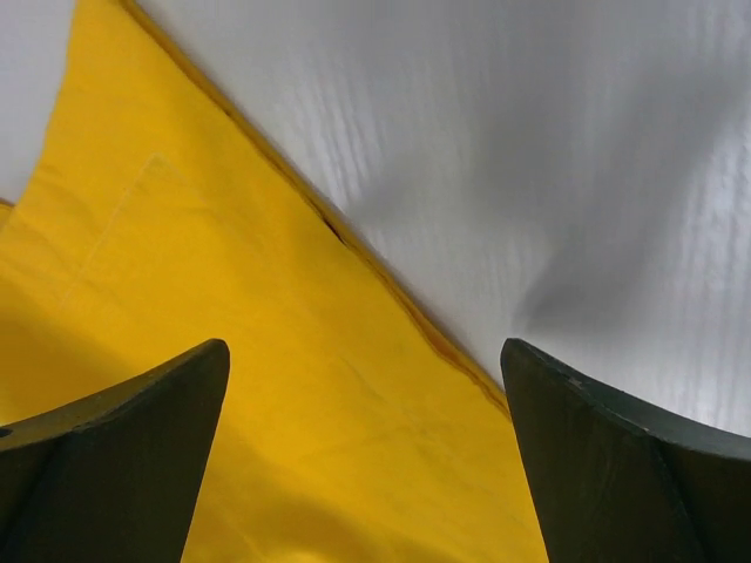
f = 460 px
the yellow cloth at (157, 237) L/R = left
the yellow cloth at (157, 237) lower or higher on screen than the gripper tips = higher
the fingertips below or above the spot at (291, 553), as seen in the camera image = above
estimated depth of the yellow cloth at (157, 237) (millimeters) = 202
